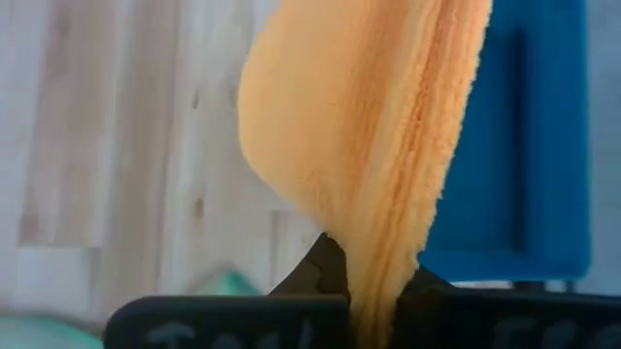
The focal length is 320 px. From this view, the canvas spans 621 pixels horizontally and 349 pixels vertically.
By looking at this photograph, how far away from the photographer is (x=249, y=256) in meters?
0.23

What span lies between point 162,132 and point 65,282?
0.364 ft

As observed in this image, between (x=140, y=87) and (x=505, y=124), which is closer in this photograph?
(x=140, y=87)

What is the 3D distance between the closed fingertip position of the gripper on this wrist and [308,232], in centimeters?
13.5

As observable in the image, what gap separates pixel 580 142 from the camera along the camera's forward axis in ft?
0.90

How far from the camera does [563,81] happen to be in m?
0.29

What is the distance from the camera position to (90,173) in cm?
20.1

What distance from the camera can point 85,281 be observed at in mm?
196

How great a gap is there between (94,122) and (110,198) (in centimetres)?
5.1

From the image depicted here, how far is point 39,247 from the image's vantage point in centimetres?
19.0

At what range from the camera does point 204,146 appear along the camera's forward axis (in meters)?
0.22

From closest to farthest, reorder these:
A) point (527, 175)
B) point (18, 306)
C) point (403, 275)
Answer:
1. point (403, 275)
2. point (18, 306)
3. point (527, 175)

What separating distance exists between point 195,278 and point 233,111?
0.12m

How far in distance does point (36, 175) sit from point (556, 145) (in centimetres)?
40.9

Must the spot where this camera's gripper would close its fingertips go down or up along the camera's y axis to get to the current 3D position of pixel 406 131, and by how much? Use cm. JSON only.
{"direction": "up", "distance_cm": 2.8}

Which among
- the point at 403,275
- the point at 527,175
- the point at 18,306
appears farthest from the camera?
the point at 527,175

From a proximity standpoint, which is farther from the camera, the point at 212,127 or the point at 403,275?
the point at 212,127

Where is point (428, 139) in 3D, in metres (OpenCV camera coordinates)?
(0.024, -0.008, 0.066)

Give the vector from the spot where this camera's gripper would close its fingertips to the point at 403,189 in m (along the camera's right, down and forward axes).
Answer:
(0.008, -0.016, -0.043)

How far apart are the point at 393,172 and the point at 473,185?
263 mm

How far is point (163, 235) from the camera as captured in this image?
21.1cm

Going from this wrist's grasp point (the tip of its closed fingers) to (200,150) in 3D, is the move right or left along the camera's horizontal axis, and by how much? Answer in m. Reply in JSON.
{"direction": "left", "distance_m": 0.091}

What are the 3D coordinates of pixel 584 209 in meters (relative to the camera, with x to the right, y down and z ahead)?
(0.231, 0.028, 0.264)

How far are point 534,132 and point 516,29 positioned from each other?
10.8 cm

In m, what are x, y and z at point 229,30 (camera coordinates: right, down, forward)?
(-0.063, -0.110, 0.234)

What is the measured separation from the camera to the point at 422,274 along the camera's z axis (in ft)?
0.22
